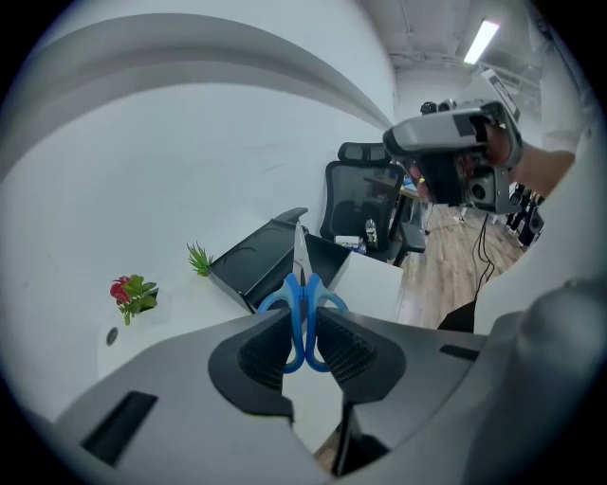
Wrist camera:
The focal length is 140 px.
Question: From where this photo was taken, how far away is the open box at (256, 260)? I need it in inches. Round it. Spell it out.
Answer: Twelve inches.

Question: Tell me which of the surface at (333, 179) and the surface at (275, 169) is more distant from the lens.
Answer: The surface at (333, 179).

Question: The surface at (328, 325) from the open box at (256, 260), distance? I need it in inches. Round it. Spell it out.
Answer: Ten inches.

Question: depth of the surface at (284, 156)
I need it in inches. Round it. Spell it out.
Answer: Twenty-five inches.

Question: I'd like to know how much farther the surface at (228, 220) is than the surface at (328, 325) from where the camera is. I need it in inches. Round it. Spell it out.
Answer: Sixteen inches.

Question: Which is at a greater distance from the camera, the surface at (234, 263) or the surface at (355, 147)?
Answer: The surface at (355, 147).

